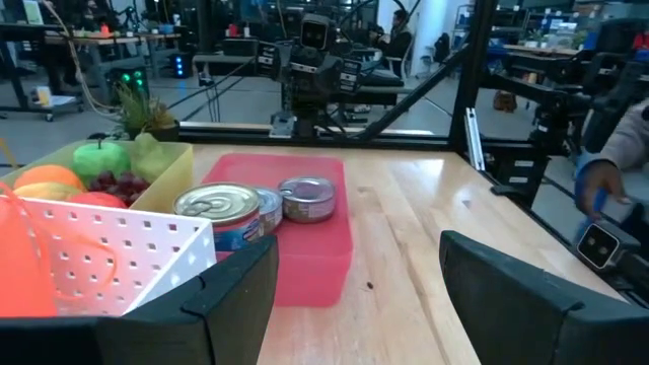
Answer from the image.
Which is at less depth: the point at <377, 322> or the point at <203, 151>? point at <377, 322>
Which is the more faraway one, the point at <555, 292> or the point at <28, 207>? point at <28, 207>
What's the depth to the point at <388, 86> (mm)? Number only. 1168
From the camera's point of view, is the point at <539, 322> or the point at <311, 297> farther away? point at <311, 297>
